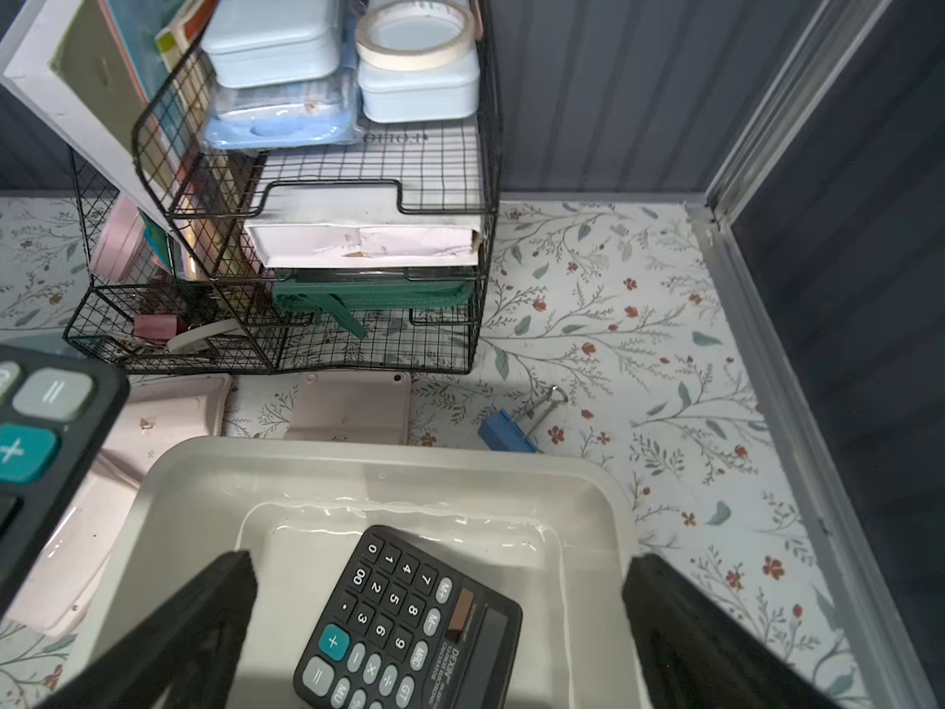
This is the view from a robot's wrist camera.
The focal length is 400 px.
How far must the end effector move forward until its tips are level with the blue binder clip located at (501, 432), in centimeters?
25.0 centimeters along the approach axis.
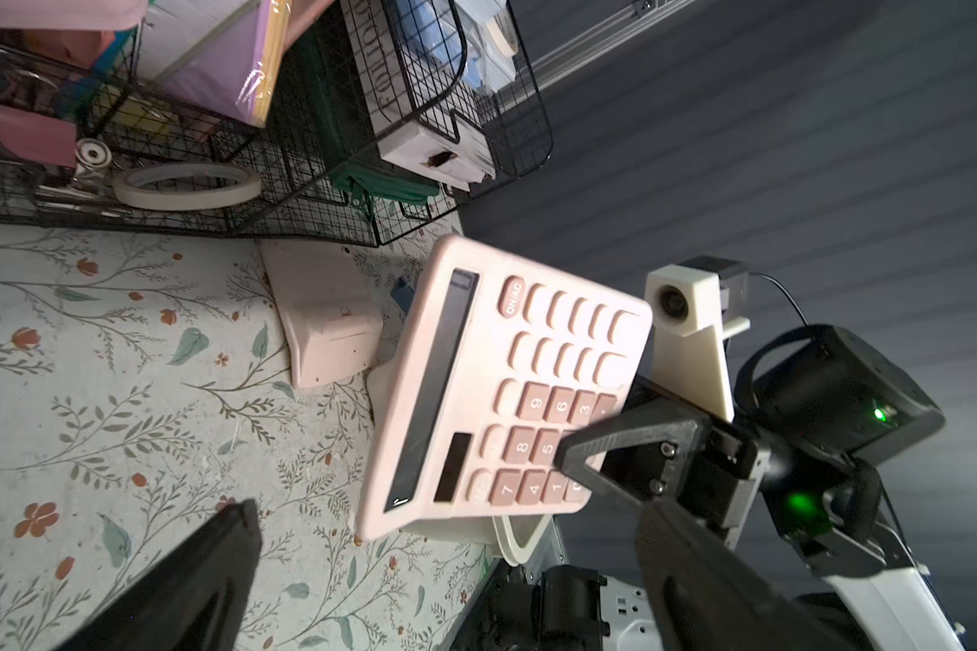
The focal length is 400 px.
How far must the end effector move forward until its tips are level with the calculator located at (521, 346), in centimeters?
8.1 centimeters along the approach axis.
